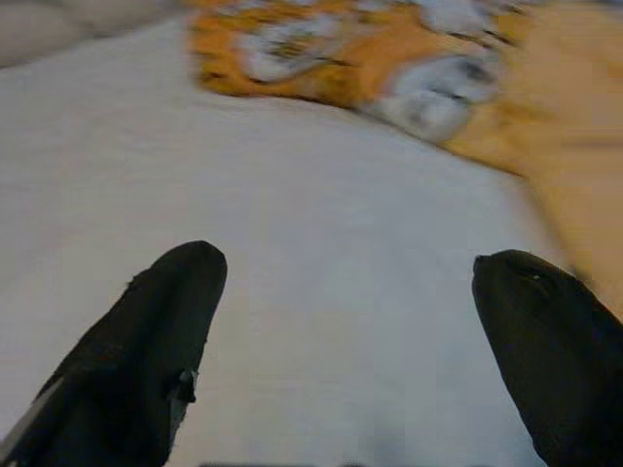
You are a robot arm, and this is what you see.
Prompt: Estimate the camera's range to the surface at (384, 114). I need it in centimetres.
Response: 42.8 centimetres.

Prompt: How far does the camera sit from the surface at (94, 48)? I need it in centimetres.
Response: 91.3 centimetres.

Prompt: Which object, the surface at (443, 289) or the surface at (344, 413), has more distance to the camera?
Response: The surface at (443, 289).

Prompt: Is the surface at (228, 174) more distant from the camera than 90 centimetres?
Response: No.

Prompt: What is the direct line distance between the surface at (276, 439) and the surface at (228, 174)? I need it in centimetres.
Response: 28.5 centimetres.

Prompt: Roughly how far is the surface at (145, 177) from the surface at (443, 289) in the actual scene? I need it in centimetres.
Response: 36.5 centimetres.

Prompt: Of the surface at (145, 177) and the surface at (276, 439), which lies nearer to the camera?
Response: The surface at (276, 439).

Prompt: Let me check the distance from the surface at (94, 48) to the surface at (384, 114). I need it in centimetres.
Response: 82.4 centimetres.

